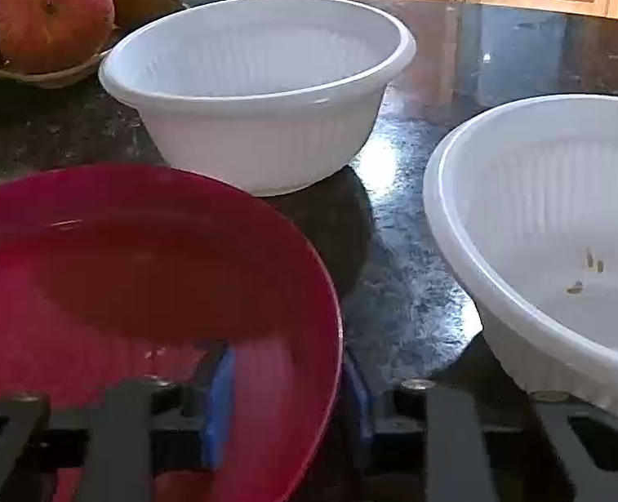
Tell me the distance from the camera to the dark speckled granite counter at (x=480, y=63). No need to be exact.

0.35 m, roughly.

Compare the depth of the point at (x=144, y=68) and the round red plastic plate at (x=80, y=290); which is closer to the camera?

The round red plastic plate at (x=80, y=290) sits closer.

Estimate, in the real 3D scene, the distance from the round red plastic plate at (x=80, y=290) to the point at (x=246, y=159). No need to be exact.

approx 0.07 m

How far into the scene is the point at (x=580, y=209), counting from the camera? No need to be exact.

I'd say 0.19 m.

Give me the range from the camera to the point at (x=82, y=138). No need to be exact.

Close to 0.30 m.

